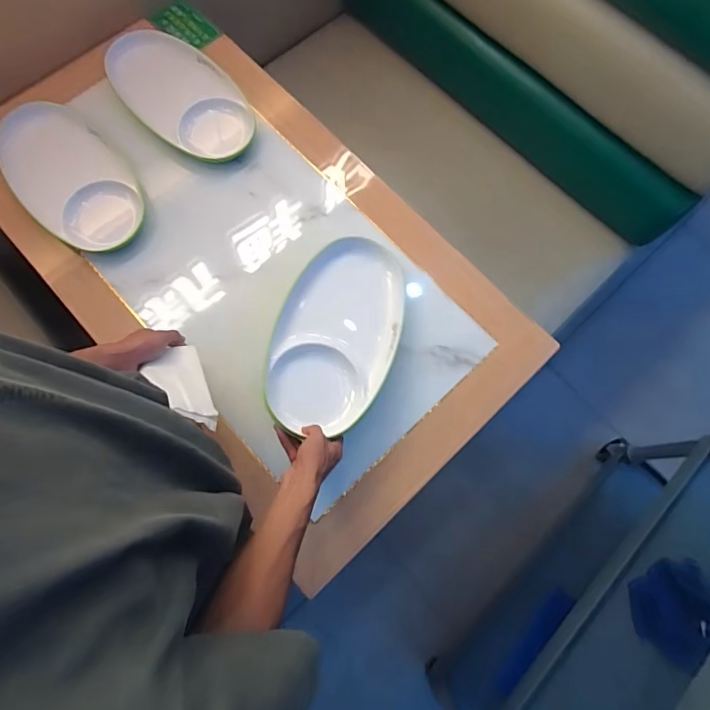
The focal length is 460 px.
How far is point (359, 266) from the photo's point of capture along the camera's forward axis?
2.533 feet

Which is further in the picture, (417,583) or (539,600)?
(417,583)

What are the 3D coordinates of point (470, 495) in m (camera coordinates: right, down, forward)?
(0.371, 0.450, 1.505)

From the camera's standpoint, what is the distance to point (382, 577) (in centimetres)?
145.8

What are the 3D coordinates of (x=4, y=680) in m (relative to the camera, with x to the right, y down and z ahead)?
(-0.122, 0.113, 0.162)

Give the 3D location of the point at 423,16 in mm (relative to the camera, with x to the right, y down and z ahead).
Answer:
(176, -880, 1182)

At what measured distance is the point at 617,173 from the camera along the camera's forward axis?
1032 millimetres

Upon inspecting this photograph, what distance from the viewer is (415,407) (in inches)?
31.62

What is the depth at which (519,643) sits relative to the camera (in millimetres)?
1212

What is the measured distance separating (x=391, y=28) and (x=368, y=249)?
0.91 m

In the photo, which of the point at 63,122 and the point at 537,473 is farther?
the point at 537,473

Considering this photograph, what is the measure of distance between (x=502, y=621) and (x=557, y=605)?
0.15m

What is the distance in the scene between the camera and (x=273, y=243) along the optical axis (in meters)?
1.83

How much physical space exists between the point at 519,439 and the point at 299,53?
4.694ft

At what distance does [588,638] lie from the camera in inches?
35.79

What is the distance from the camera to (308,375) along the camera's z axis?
689 mm

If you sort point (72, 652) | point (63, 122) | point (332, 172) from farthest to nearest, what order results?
point (332, 172) > point (63, 122) > point (72, 652)

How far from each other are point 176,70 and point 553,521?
4.799 feet

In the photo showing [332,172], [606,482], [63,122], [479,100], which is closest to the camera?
[63,122]

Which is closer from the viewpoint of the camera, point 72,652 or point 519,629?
point 72,652

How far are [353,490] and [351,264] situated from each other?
37.5 centimetres

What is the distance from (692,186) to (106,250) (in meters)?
1.13

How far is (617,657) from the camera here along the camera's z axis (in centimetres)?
85.6
